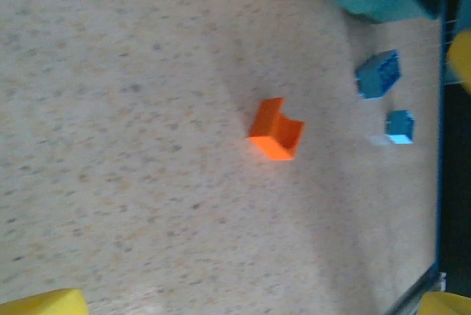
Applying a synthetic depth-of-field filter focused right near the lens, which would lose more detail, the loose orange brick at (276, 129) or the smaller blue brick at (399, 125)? The smaller blue brick
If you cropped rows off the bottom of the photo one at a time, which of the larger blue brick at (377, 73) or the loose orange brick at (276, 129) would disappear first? The loose orange brick
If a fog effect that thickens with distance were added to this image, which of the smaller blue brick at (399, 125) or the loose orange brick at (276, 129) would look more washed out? The smaller blue brick
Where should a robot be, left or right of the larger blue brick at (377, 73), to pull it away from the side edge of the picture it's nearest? Left
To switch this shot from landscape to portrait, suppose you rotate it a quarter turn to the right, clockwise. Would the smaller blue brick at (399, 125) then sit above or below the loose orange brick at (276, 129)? Below
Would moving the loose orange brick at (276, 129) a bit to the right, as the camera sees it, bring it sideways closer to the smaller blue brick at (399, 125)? Yes
